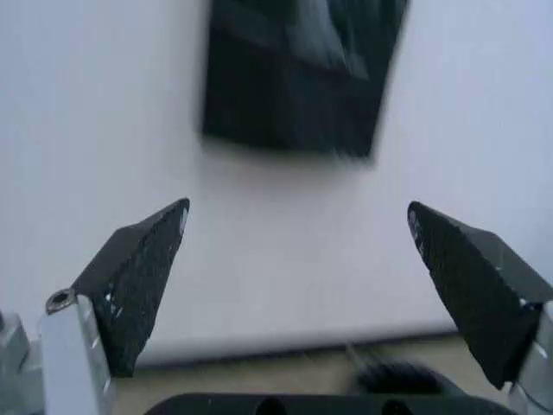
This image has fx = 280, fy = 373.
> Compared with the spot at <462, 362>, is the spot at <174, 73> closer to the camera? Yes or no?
yes
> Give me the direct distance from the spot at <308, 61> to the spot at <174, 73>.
0.185 m
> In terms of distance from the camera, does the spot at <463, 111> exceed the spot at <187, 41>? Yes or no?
yes
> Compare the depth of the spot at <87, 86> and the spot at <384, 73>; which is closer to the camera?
the spot at <87, 86>
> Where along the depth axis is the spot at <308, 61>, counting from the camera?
0.383 m
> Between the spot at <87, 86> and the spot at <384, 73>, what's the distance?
0.425 m
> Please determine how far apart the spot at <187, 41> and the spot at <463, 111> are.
0.515 m
